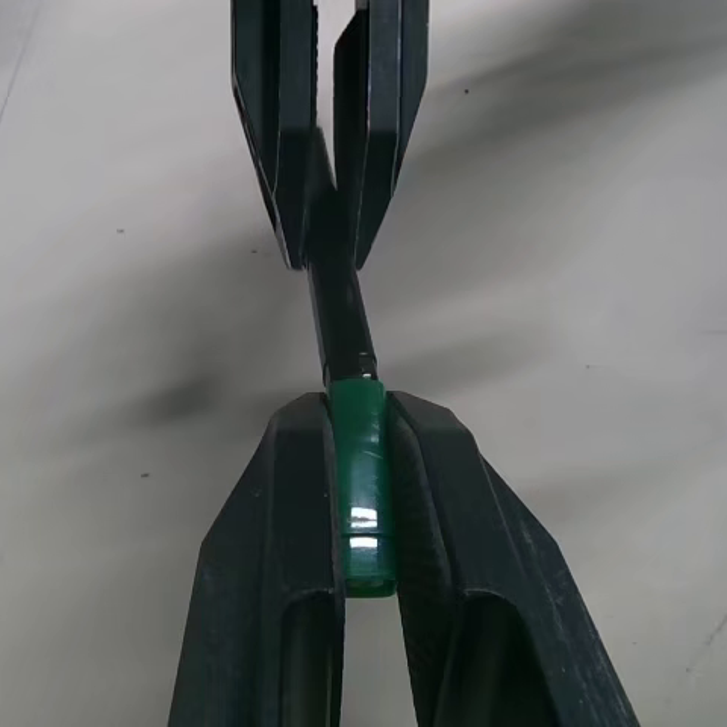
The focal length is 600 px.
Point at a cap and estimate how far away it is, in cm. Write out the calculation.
Pixel: (359, 485)
Edge pixels: (355, 379), (372, 597)
Span in the image = √((372 - 355)² + (597 - 379)²) = 219 px
Real span ≈ 3.3 cm
Depth = focal length · real span / span in the image = 600 · 3.3 / 219 = 9.0 cm
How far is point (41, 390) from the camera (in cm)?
22.4
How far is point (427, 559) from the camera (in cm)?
6.6
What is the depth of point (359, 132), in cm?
11.4
